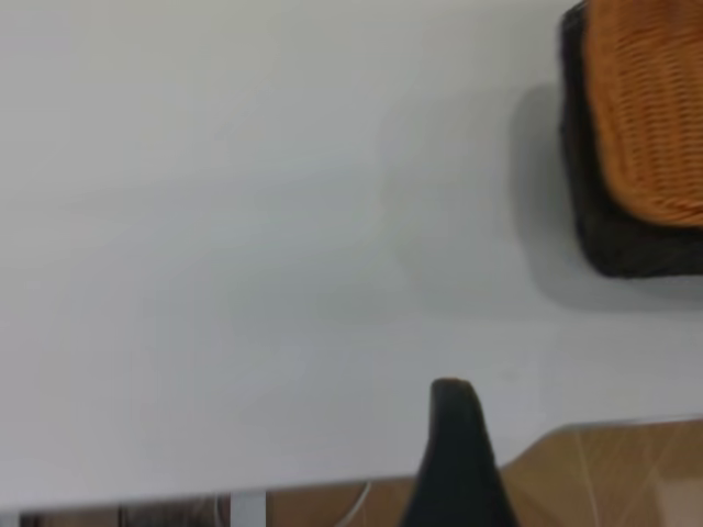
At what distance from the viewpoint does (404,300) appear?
1.680 ft

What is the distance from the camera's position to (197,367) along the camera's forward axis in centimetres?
49.1

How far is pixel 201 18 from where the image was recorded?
62.4cm

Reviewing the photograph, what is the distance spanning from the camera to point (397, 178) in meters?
0.555

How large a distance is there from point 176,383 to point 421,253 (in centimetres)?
20.8

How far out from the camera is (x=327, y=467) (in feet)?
1.515

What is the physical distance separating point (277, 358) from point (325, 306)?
0.175ft

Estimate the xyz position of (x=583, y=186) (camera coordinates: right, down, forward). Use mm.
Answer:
(147, -56, 444)

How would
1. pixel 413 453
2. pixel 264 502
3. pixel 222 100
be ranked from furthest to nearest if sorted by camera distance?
pixel 264 502, pixel 222 100, pixel 413 453

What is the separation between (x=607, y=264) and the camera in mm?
489

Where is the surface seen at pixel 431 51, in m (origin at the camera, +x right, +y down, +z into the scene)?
(0.065, -0.199, 0.608)

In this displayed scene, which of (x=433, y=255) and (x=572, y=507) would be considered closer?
(x=433, y=255)

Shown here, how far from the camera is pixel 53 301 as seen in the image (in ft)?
1.682

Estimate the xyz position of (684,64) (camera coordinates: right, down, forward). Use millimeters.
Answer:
(241, -154, 504)

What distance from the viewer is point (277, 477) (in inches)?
18.08

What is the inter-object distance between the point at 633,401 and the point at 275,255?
28.4 centimetres

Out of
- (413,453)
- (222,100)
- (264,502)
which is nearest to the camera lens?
(413,453)

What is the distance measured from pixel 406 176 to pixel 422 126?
5.1 centimetres

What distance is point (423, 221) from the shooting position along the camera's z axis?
1.769 feet

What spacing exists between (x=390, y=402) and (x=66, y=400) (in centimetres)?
23.0

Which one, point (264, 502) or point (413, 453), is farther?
point (264, 502)

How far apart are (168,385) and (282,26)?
1.122 feet

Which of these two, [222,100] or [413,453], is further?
[222,100]
